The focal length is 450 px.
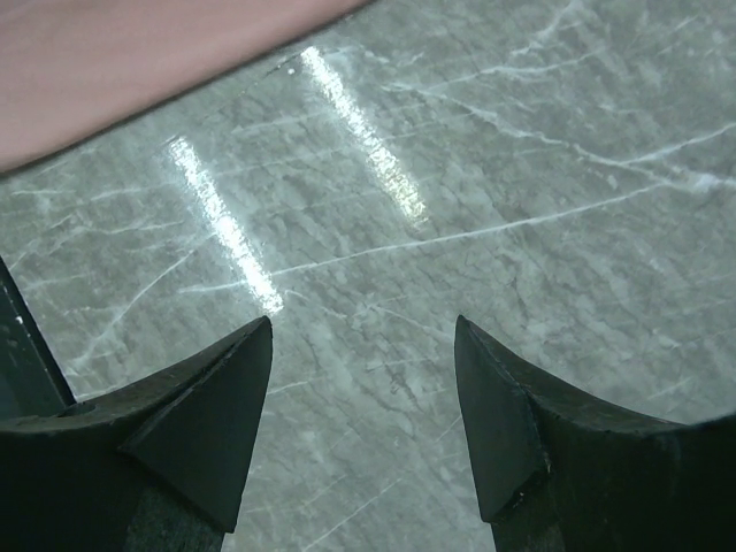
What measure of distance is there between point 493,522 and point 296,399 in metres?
0.217

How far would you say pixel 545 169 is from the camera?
29.5 centimetres

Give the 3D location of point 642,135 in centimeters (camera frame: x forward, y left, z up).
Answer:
(29.0, -17.2, 9.0)

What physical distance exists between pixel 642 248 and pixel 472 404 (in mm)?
222

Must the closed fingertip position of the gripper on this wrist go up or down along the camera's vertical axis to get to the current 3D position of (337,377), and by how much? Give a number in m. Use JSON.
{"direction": "down", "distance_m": 0.050}

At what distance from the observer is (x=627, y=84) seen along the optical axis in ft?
0.965

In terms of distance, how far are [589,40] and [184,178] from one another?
0.293m

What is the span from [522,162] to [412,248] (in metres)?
0.092

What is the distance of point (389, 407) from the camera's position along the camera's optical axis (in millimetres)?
292

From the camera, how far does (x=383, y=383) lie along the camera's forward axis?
294 mm

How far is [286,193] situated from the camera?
312mm

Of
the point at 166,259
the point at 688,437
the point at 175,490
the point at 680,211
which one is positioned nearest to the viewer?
the point at 688,437

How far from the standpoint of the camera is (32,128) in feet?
1.109

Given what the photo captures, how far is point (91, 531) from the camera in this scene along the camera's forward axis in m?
0.062

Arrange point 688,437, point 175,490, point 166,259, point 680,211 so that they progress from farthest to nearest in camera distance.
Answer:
point 166,259, point 680,211, point 175,490, point 688,437

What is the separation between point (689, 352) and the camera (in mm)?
277

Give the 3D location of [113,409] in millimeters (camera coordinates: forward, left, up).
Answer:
(76, 45, -23)

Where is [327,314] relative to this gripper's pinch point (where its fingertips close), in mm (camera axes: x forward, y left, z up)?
(153, 28, -9)

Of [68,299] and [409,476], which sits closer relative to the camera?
[409,476]

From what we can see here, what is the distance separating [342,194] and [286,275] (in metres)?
0.066

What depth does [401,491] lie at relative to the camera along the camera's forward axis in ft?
0.942

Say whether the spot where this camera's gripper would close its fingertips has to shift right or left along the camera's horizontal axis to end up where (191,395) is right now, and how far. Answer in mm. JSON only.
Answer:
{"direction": "left", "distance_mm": 31}

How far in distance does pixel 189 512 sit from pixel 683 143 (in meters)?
0.334

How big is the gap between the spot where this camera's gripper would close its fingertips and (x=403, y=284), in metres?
0.151

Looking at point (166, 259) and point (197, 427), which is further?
point (166, 259)

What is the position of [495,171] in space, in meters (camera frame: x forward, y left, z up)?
(0.298, -0.078, 0.067)

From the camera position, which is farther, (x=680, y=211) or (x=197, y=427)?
(x=680, y=211)
